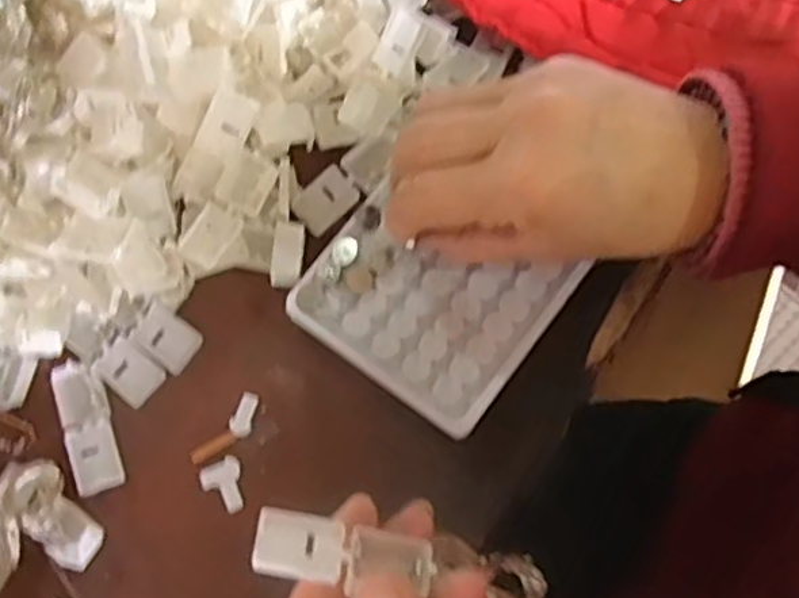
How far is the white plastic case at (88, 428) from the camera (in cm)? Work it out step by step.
Opposite edges: (68, 359), (99, 493)
True span ≈ 5.9 cm
Span in the image = √((99 − 68)² + (493 − 359)²) = 138 px
Focal length ≈ 810 px
Depth = focal length × true span / span in the image = 810 × 5.9 / 138 = 34.6 cm
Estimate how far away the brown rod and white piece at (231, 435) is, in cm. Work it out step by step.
Opposite edges: (258, 396), (197, 466)
True span ≈ 4.0 cm
Span in the image = √((258 − 197)² + (466 − 396)²) = 93 px
Depth = focal length × true span / span in the image = 810 × 4.0 / 93 = 34.8 cm
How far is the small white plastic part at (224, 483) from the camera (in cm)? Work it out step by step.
Opposite edges: (230, 454), (230, 514)
True span ≈ 2.5 cm
Span in the image = 514 − 454 = 60 px
Depth = focal length × true span / span in the image = 810 × 2.5 / 60 = 33.8 cm
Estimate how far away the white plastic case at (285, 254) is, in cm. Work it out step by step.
Opposite edges: (292, 221), (282, 288)
True span ≈ 3.0 cm
Span in the image = √((292 − 282)² + (288 − 221)²) = 68 px
Depth = focal length × true span / span in the image = 810 × 3.0 / 68 = 35.7 cm
